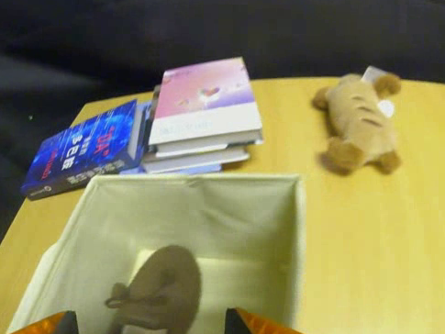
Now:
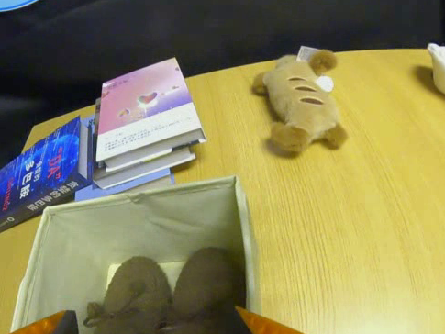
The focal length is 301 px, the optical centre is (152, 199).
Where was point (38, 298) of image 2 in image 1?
[64, 270]
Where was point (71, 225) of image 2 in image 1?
[115, 198]
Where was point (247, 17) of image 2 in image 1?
[318, 29]
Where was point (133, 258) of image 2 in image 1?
[170, 246]
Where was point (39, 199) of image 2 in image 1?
[82, 173]
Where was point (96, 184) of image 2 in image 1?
[143, 168]
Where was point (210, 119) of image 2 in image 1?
[268, 124]
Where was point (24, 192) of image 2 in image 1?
[67, 164]
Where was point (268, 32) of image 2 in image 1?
[335, 49]
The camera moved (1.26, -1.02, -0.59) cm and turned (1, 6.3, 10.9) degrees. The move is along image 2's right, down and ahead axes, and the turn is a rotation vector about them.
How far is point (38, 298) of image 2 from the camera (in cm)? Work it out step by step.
Same point in image 1: (64, 270)
Lens distortion: too large to triangulate
Estimated depth ≈ 25.0 cm
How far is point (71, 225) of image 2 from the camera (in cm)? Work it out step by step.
Same point in image 1: (115, 198)
Lens distortion: small
With the camera's turn undone = (115, 198) rotated by (-1, -6.3, -10.9) degrees = (82, 214)
Parallax in x = 82 - 71 = 11 px
Pixels from centre = 82 - 152 = -70 px
Depth = (focal length × move right - pixels from centre × move ahead) / parallax = (301 × 1.26 - (-70) × (-0.59)) / 11 = (379.26 - 41.3) / 11 = 337.96 / 11 = 30.7 cm
